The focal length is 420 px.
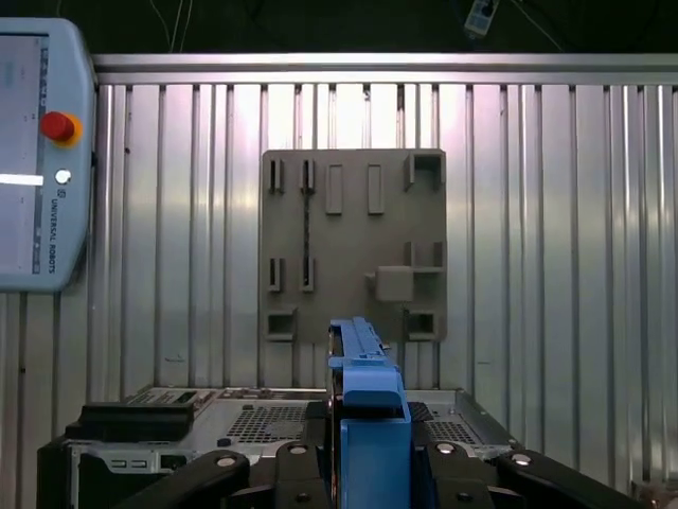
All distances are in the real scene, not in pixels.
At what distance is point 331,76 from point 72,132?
0.949 feet

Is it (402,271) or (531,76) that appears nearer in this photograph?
(402,271)

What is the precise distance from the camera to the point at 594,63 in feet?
1.587

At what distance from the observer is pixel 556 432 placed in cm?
47.4

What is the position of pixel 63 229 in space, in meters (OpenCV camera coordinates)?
(-0.294, -0.032, 0.448)

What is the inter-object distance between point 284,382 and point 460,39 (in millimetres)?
1275

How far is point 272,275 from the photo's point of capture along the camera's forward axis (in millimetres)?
459

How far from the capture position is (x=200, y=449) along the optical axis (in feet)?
1.020

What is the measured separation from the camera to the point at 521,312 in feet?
1.572

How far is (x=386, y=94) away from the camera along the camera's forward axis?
1.606 feet

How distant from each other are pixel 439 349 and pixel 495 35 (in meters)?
1.237

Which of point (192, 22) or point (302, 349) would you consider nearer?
point (302, 349)

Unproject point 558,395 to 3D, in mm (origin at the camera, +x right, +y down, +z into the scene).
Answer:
(254, 155, 475)

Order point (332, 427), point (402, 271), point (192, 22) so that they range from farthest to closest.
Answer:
point (192, 22), point (402, 271), point (332, 427)

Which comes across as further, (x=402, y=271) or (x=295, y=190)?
(x=295, y=190)

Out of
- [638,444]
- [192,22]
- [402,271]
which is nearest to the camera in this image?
[402,271]

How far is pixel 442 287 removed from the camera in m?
0.475

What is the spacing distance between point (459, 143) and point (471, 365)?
25.5 cm

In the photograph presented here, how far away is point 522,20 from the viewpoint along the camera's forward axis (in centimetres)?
132.6

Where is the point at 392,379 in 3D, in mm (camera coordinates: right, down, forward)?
(18, 38, 133)

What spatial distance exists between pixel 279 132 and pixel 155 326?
0.266m

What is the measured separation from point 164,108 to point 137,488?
1.306ft

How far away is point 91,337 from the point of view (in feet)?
1.588
